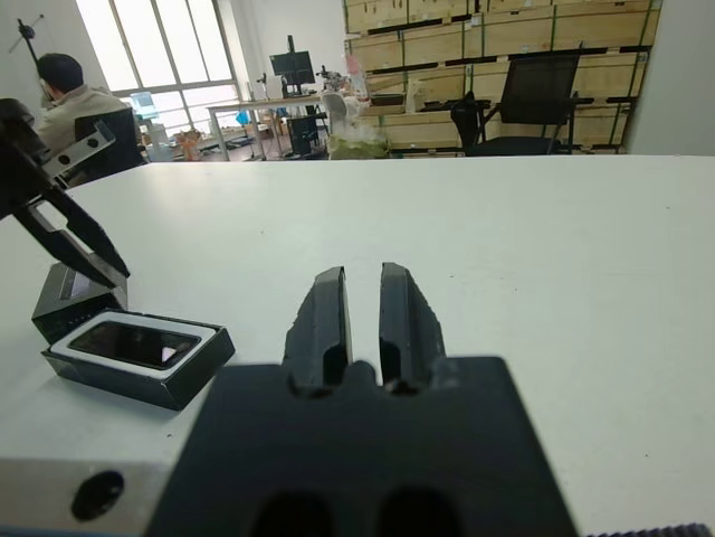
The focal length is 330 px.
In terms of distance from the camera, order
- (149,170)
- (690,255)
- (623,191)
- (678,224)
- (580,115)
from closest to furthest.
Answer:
(690,255) < (678,224) < (623,191) < (149,170) < (580,115)

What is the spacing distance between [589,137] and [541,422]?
2.823 metres

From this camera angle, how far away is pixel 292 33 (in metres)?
3.737

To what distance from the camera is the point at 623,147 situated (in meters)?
2.247

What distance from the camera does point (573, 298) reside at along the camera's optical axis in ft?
0.763

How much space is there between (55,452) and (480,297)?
0.269 metres

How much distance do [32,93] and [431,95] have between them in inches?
125.95

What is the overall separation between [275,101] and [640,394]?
371.1 cm

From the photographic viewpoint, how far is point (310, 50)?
3726mm

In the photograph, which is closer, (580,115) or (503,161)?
(503,161)

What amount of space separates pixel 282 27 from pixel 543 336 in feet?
15.723

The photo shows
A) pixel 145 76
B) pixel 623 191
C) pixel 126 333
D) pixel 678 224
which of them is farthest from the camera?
pixel 145 76

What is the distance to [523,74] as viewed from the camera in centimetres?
212.0

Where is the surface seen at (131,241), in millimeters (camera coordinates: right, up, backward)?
(-303, 58, -421)

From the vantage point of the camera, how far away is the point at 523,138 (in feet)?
7.103

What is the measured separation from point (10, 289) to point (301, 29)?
14.478 ft

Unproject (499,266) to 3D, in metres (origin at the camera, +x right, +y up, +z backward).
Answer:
(0.110, 0.017, -0.278)

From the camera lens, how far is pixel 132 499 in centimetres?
14.2

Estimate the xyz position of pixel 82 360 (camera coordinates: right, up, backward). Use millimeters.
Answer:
(-171, -44, -194)

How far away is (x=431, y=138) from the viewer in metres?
2.556

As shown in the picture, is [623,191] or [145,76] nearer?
[623,191]

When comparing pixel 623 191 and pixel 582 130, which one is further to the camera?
pixel 582 130

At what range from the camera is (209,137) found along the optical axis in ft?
13.694
